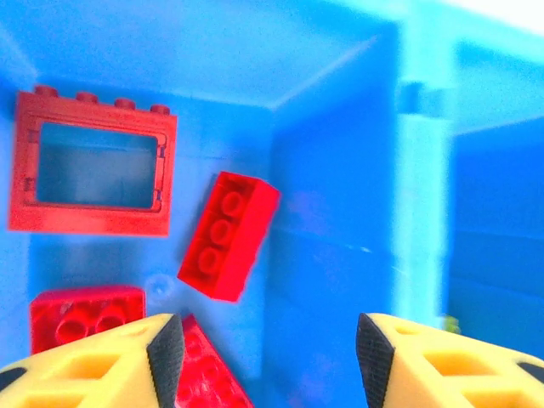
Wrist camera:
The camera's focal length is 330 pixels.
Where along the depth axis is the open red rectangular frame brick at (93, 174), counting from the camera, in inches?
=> 6.7 in
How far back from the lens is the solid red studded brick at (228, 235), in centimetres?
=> 17.2 cm
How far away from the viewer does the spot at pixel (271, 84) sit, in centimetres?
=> 16.9 cm
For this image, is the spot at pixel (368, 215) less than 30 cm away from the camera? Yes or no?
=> yes
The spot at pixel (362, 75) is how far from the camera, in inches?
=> 5.0 in
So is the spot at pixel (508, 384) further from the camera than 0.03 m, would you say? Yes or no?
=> yes
